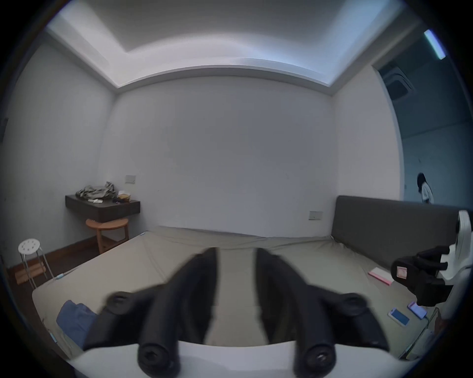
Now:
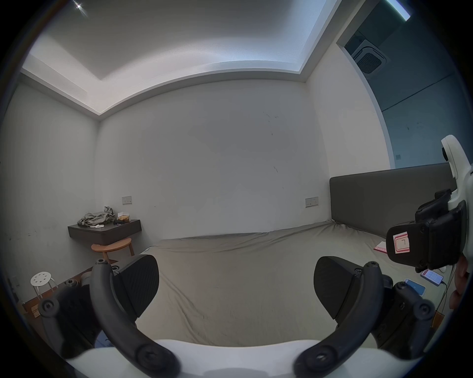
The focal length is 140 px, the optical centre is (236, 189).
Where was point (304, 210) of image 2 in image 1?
[307, 222]
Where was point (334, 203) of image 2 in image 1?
[337, 221]
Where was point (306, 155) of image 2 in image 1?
[320, 168]
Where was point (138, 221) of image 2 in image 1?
[138, 203]
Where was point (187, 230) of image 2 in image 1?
[187, 221]
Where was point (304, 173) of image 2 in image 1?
[314, 186]
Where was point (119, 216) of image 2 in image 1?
[119, 194]
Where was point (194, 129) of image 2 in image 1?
[212, 120]
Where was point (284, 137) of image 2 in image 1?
[302, 146]
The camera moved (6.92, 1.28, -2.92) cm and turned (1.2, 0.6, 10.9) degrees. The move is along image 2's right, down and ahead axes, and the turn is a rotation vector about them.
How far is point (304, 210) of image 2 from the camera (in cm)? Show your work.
In image 1: (307, 222)
Lens distortion: too large to triangulate
Depth ≈ 141.6 cm
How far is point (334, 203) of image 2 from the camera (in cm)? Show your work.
In image 1: (337, 221)
Lens distortion: too large to triangulate
Depth ≈ 130.7 cm
